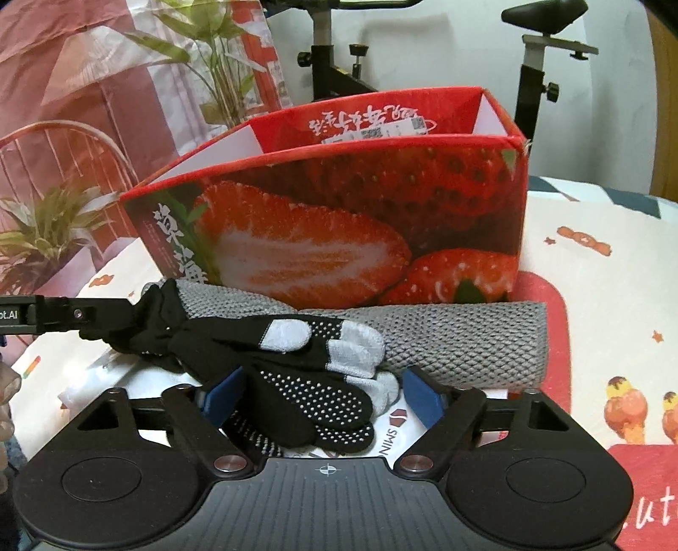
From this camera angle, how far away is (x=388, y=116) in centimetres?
30.2

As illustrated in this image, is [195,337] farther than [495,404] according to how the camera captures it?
Yes

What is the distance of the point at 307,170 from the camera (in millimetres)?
149

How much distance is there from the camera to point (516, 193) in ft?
0.375

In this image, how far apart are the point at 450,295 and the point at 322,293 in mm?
82

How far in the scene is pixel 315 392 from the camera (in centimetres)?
15.0

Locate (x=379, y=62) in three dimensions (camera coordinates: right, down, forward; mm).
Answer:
(185, -812, 870)

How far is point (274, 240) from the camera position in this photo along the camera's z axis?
19.0 centimetres

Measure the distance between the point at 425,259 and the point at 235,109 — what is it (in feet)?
2.187

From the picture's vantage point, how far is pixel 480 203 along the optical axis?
0.125 metres

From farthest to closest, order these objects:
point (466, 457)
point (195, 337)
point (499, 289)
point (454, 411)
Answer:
point (195, 337)
point (499, 289)
point (454, 411)
point (466, 457)

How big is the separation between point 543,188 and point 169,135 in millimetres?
638

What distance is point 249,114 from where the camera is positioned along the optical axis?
653 mm

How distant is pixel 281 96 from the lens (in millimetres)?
719

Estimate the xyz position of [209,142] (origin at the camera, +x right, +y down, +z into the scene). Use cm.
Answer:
(-13.3, -17.6, 31.6)

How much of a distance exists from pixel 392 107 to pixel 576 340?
0.285 metres

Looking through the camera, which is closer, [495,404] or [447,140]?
[495,404]

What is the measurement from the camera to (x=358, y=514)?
0.146ft

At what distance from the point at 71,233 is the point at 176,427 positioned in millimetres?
508

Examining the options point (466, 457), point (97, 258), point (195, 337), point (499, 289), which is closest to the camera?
point (466, 457)

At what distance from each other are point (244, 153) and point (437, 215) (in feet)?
1.013

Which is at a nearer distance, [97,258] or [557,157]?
[97,258]

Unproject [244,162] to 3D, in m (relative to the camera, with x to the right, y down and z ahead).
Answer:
(-0.045, -0.073, 0.159)
